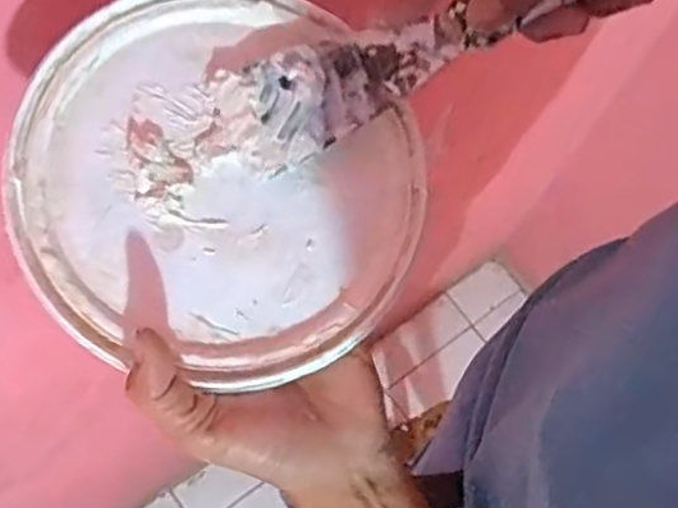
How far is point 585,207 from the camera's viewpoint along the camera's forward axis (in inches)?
75.63

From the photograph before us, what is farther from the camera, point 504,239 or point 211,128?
point 504,239

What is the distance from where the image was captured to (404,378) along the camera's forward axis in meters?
2.249

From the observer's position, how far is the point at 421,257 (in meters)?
2.192

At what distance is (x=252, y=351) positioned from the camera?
332 millimetres

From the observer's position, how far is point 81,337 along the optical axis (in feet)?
1.057

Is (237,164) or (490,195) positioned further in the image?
(490,195)

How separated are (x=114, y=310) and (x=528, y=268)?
6.273ft

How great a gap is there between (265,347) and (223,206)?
0.064 metres

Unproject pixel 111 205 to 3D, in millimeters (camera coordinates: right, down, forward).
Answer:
(-98, -21, 340)

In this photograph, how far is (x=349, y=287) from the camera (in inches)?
13.61

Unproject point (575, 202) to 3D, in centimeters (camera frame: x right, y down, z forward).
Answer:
(57.7, -12.2, 194.0)

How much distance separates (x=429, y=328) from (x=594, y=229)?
1.817 ft

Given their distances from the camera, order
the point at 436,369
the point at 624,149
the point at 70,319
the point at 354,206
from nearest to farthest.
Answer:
the point at 70,319
the point at 354,206
the point at 624,149
the point at 436,369

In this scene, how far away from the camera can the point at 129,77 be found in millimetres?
352

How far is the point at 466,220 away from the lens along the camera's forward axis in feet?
6.889

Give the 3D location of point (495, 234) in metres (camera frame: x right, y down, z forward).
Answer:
(0.419, -0.048, 2.107)

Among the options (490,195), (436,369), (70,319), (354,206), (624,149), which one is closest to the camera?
(70,319)

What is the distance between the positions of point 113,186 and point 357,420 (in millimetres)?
147

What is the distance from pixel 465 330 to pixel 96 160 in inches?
76.96

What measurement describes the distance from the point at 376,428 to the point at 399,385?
76.56 inches

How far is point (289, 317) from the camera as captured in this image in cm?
34.1

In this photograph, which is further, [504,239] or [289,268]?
[504,239]
